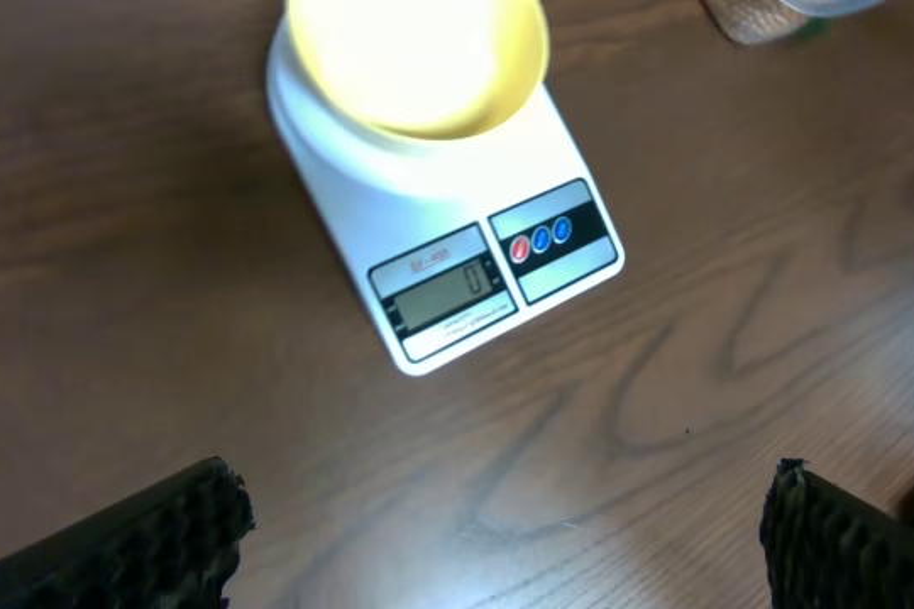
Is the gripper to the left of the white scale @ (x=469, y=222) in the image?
No.
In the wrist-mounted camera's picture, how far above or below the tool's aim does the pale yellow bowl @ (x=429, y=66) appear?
Up: 2.3 in.
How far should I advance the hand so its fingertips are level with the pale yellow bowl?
Approximately 9.6 in.
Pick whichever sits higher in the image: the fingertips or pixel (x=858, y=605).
The fingertips.
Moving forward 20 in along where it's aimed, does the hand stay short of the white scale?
No.
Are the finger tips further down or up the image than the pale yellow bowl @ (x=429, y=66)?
Down.
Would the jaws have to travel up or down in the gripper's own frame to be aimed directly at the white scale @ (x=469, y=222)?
Down.
